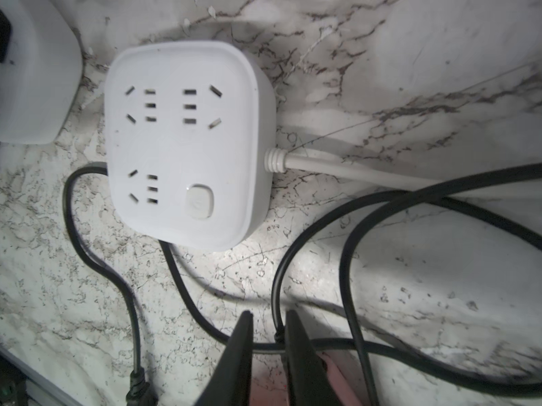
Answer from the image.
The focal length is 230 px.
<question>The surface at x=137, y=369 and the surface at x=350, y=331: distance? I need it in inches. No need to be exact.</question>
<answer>Around 7 in.</answer>
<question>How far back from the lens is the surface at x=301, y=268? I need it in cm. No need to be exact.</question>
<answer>Around 14 cm.</answer>
